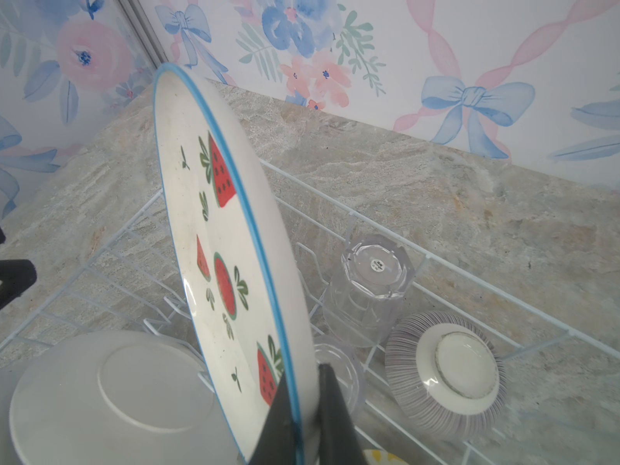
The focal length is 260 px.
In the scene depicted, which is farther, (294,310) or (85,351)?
(85,351)

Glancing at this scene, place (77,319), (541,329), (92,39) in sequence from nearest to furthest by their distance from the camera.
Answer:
(541,329), (77,319), (92,39)

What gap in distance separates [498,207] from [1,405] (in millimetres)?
549

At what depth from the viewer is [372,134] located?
474 mm

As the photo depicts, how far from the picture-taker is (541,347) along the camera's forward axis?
11.78 inches

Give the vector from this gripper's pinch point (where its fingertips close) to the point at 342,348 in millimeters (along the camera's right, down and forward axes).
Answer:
(28, 38, 117)

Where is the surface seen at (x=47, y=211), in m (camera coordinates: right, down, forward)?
(-0.466, -0.035, 0.454)

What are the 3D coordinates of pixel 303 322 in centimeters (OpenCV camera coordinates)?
(-0.2, 2.3, 7.2)

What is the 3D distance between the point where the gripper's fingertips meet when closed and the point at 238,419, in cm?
11.5

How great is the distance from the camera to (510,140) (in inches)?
16.16

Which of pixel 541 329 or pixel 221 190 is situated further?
pixel 541 329

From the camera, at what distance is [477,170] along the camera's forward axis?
419mm

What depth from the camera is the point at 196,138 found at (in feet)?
0.452

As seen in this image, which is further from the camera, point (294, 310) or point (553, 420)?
point (553, 420)

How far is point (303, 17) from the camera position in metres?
0.419

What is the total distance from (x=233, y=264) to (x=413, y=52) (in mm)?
406

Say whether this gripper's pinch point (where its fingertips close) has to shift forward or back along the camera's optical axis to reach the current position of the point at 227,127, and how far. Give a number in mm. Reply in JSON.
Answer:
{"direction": "back", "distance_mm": 18}

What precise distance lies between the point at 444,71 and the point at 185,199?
39.8 cm

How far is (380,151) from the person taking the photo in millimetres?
454

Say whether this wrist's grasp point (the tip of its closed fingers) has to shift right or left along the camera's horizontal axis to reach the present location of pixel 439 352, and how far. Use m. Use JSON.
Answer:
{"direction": "right", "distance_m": 0.116}

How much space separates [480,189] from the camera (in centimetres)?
40.3

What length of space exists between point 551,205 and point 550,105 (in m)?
0.129

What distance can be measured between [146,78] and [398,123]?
0.621m

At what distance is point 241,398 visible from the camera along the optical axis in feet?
0.572

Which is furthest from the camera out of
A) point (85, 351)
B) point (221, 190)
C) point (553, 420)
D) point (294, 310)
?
point (553, 420)

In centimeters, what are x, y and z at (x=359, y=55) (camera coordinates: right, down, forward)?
(7.9, -26.7, 42.2)

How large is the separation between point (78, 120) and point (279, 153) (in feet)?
1.509
